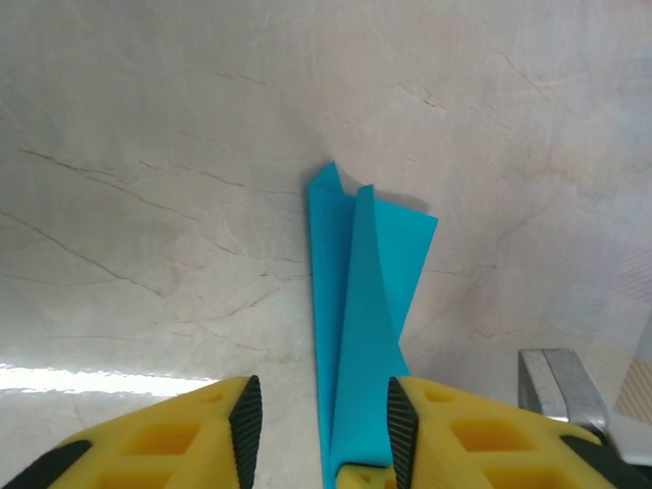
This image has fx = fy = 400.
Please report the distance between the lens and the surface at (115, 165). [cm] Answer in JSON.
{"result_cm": 11.4}
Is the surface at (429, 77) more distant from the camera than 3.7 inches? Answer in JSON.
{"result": true}
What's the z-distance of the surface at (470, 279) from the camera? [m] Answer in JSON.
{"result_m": 0.246}
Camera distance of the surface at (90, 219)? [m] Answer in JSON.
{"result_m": 0.113}
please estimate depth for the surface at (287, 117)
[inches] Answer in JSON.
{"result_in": 5.6}
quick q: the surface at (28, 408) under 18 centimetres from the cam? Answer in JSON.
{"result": true}
